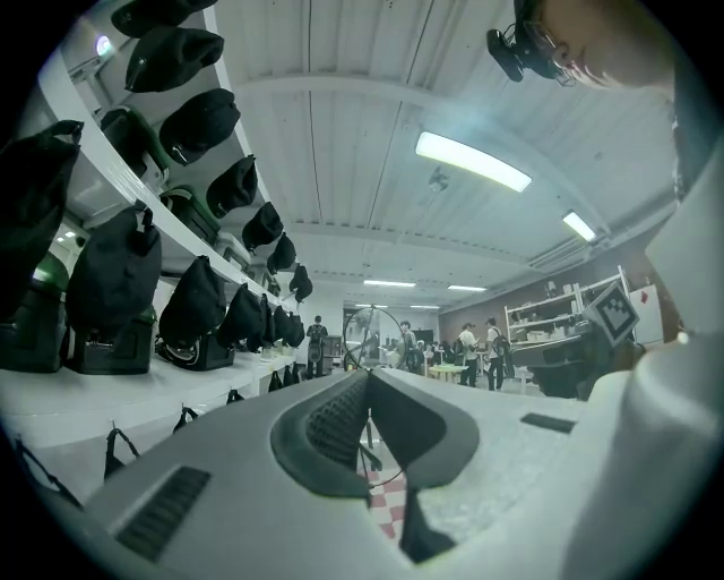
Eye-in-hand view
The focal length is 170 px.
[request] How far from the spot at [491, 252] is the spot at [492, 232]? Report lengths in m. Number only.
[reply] 0.589
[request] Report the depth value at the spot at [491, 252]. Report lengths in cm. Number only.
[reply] 282.4
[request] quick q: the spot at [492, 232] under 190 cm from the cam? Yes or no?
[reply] No.
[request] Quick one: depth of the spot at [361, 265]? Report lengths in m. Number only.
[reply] 3.851
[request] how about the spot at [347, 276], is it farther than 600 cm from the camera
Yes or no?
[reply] No.
